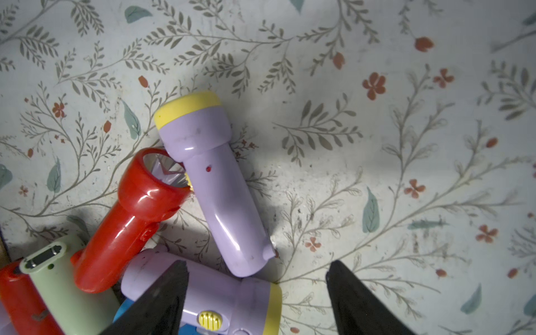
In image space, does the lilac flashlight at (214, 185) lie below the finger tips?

no

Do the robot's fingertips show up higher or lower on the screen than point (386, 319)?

higher

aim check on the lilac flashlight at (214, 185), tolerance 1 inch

no

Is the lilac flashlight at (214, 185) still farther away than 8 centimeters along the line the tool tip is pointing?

no

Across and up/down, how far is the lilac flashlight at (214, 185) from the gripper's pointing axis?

left 3.0 centimeters / up 2.2 centimeters

